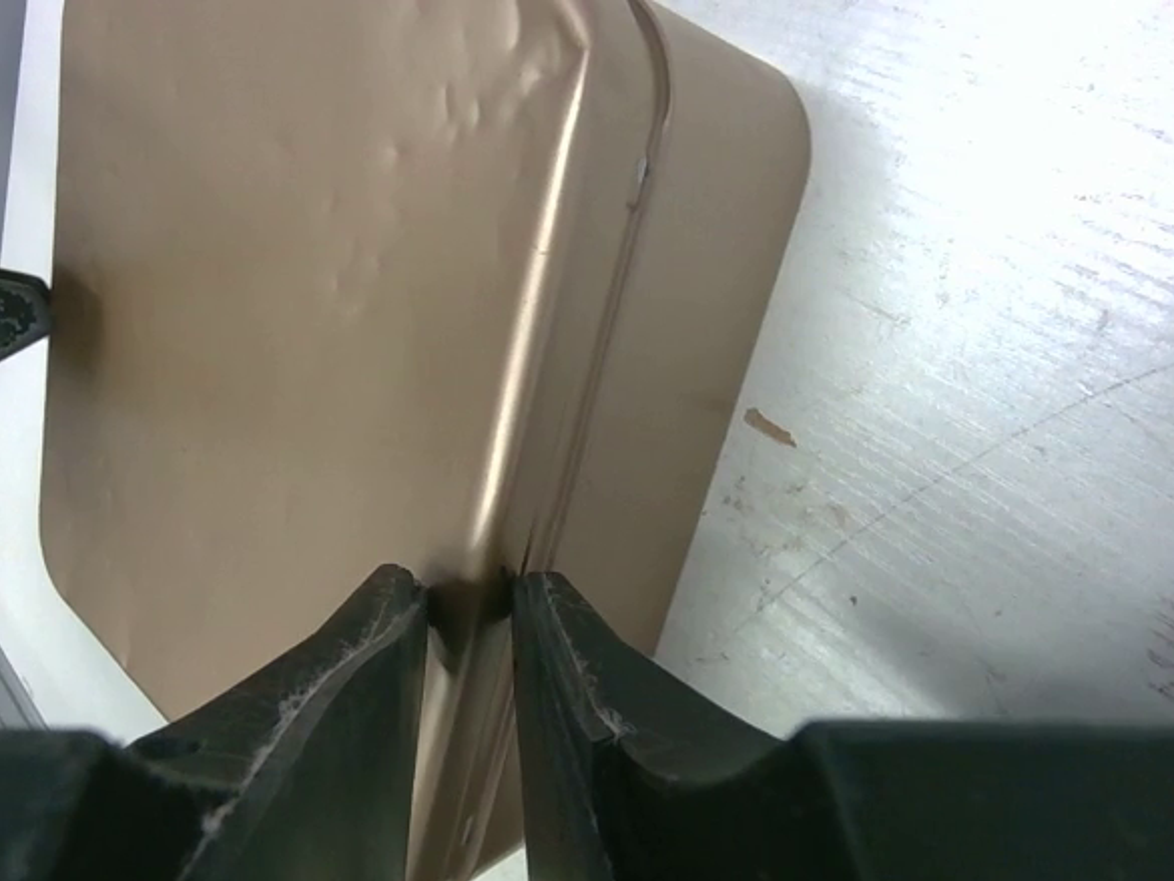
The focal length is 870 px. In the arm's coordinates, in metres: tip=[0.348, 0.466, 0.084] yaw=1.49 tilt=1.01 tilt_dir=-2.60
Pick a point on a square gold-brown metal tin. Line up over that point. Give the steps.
Square gold-brown metal tin: pixel (428, 209)
Going straight down, the gripper lands at: (465, 586)
Error right in the image ~ -0.002 m
Error up in the image ~ 0.061 m
Image right, in the arm's axes = (cos(yaw), sin(yaw)) = (cos(1.49), sin(1.49)) = (0.081, 0.997)
Image up, in the arm's axes = (-sin(yaw), cos(yaw)) = (-0.997, 0.081)
Move = error right * image right + error up * image up = -0.002 * (0.081, 0.997) + 0.061 * (-0.997, 0.081) = (-0.061, 0.003) m
Goal = tip + move = (0.348, 0.466) + (-0.061, 0.003) = (0.287, 0.469) m
Length of the move = sqrt((-0.061)**2 + 0.003**2) = 0.061 m
Already lined up (within 0.02 m)? 0.061 >= 0.02, so no
